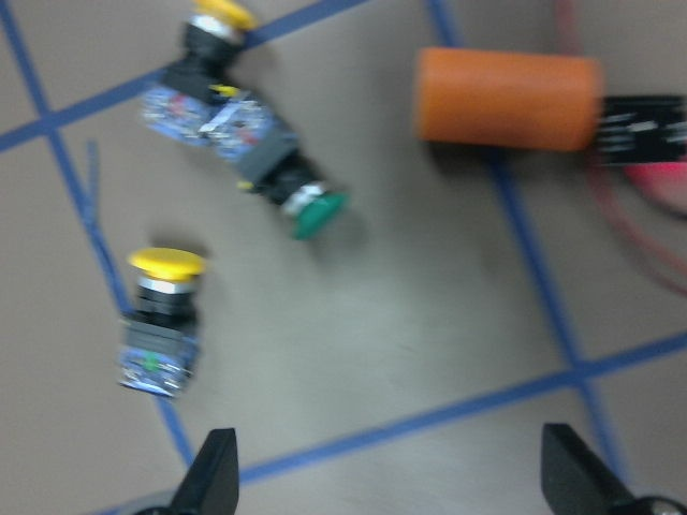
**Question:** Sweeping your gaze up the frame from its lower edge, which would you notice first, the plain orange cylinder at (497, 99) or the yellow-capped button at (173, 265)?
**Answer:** the yellow-capped button

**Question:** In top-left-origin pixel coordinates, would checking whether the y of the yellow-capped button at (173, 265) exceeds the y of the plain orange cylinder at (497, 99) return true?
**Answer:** yes

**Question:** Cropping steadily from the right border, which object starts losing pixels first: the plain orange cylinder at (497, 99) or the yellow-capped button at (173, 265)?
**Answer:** the plain orange cylinder

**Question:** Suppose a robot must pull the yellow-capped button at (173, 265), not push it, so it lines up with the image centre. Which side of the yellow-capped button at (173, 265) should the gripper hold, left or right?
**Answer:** right

